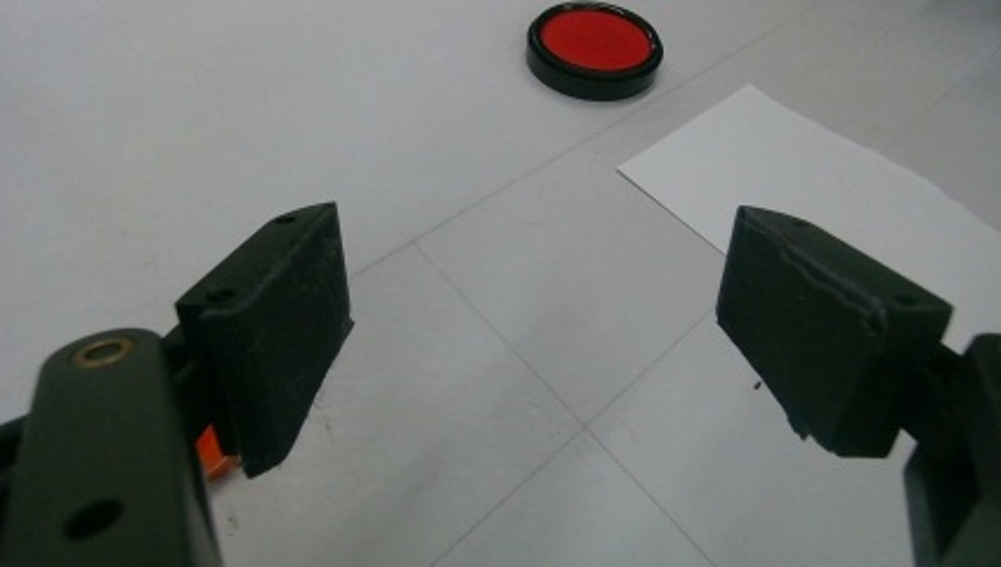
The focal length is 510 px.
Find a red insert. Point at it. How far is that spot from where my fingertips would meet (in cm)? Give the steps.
Where the fingertips would meet: at (523, 261), depth ≈ 10.8 cm
Red insert: at (593, 38), depth ≈ 25.7 cm
Ahead = object depth - fingertip depth = 25.7 - 10.8 = 14.9 cm
Right of the fingertips ≈ 4.2 cm
Down from the fingertips ≈ -11.9 cm
Straight-line distance = sqrt(ahead^2 + right^2 + down^2) = sqrt(14.9^2 + 4.2^2 + (-11.9)^2) = 19.5 cm
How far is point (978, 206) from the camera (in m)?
0.225
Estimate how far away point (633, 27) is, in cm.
26.5
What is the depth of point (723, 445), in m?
0.158
